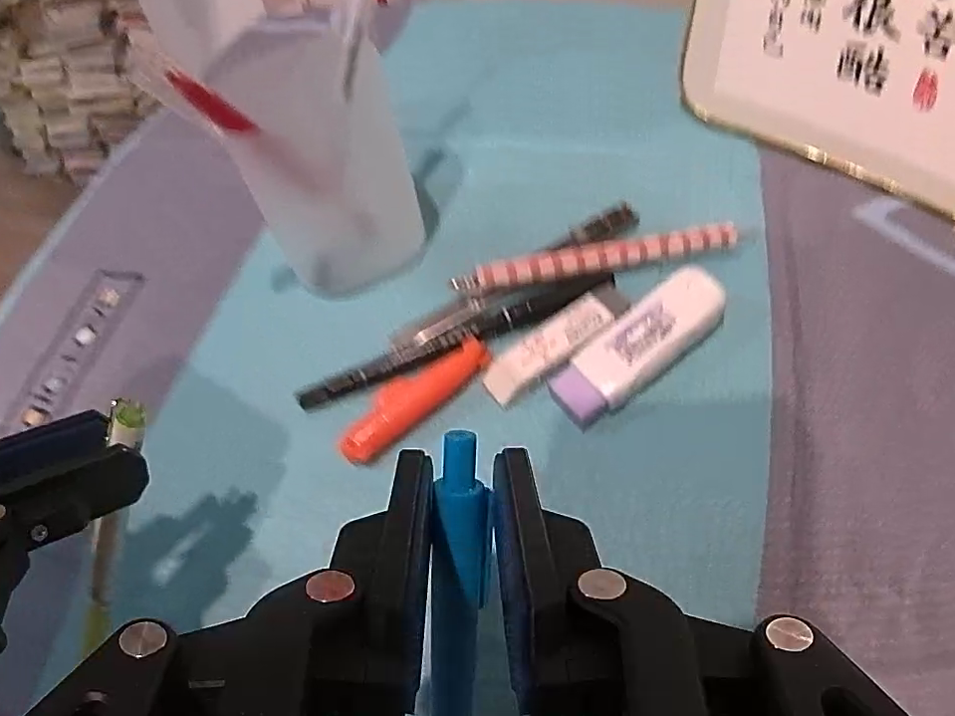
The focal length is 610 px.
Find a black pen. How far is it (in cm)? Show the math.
Location: (490, 323)
Edge pixels: (295, 398), (612, 277)
Size in pixels = sqrt((612 - 295)^2 + (398 - 277)^2) = 339 px
Physical size: about 13.9 cm
Depth = focal length * physical size / size in pixels = 610 * 13.9 / 339 = 25.0 cm
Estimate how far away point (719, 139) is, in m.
0.305
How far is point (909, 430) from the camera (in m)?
0.190
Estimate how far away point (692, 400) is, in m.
0.218
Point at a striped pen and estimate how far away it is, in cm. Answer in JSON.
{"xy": [644, 251], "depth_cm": 25.4}
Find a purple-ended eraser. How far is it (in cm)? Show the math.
Location: (573, 390)
Edge pixels: (556, 375), (598, 418)
Size in pixels = sqrt((598 - 556)^2 + (418 - 375)^2) = 60 px
Physical size: about 2.2 cm
Depth = focal length * physical size / size in pixels = 610 * 2.2 / 60 = 22.4 cm
